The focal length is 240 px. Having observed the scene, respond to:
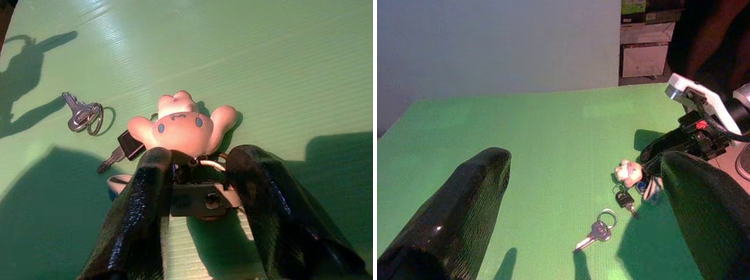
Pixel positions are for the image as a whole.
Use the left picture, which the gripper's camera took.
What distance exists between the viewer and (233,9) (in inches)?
6.51

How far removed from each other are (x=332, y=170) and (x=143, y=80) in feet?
0.419

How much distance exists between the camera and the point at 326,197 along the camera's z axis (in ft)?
0.320

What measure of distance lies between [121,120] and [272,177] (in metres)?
0.115

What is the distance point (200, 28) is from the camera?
0.170 meters

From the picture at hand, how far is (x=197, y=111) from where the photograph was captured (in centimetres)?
13.0

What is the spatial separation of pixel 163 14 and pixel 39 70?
13.9 cm

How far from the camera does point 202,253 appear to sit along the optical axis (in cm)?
10.4

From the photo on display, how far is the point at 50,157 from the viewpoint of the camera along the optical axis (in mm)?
174

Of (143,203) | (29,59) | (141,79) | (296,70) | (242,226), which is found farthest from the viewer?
(29,59)

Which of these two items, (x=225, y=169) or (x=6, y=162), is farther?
(x=6, y=162)

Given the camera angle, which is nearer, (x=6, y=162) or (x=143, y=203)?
(x=143, y=203)

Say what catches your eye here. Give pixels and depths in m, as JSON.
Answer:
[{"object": "pink charm", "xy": [181, 129], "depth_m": 0.115}]

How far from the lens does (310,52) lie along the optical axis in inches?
5.09

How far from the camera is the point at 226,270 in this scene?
0.322 ft

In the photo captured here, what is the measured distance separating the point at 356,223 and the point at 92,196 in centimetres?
13.2

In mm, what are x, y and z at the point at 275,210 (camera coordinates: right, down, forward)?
(24, 19, 65)

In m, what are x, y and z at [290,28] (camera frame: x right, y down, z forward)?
(0.062, -0.066, 0.141)
